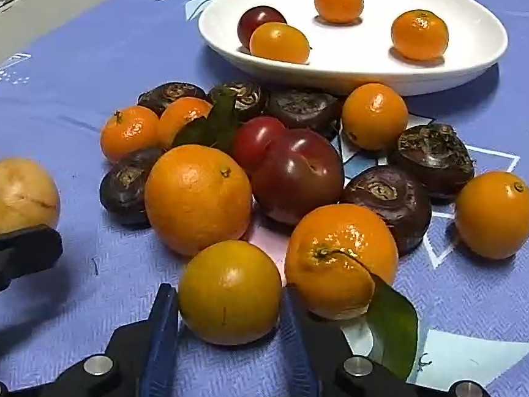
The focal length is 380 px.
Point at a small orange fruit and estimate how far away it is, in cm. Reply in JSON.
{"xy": [229, 293], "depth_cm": 11.4}
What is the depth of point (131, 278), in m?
0.162
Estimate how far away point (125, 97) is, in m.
0.286
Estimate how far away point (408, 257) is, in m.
0.147
